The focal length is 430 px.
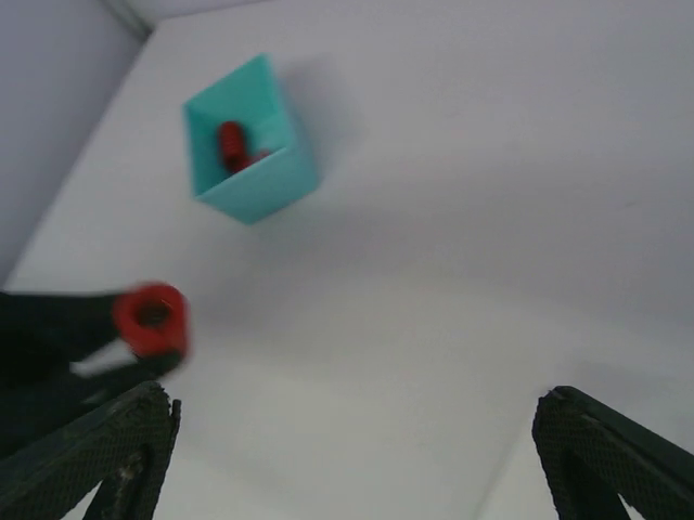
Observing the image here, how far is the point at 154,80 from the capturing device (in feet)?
2.140

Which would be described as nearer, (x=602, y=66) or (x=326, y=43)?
(x=602, y=66)

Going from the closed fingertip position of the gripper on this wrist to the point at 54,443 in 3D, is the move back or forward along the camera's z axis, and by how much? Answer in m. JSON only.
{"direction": "back", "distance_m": 0.032}

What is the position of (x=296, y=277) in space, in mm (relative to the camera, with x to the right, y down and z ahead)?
(-48, 15, 394)

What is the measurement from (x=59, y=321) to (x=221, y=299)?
9.02 inches

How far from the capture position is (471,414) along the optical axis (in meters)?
0.290

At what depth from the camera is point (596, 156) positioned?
0.327 meters

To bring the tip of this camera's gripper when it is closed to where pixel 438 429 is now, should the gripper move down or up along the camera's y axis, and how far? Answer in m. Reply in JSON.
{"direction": "down", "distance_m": 0.084}

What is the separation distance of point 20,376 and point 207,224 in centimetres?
29.7

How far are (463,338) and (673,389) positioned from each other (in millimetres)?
128

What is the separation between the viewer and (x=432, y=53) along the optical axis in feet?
1.443

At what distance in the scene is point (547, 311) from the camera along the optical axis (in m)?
0.297

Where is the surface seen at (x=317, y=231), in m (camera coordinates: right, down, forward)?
(-0.030, -0.029, 0.407)

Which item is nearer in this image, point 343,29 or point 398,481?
point 398,481

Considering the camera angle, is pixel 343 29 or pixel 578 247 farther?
pixel 343 29

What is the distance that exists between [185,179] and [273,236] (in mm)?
176

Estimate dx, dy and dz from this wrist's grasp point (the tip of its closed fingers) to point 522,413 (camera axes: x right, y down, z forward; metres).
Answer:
(0.114, 0.067, 0.182)

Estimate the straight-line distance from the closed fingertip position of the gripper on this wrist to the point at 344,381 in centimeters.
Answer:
24.8

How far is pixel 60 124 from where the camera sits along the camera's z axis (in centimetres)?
64.6

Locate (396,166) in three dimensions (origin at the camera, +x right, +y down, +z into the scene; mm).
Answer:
(45, -90, 400)

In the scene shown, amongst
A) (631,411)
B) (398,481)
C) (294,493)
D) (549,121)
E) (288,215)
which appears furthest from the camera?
(288,215)

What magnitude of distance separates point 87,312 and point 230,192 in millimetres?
198

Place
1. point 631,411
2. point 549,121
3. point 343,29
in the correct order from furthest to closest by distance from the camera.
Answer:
point 343,29 > point 549,121 > point 631,411

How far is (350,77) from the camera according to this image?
475 millimetres

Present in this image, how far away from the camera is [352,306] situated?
0.359m

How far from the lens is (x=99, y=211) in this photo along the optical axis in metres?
0.570

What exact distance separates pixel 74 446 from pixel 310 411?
28.8cm
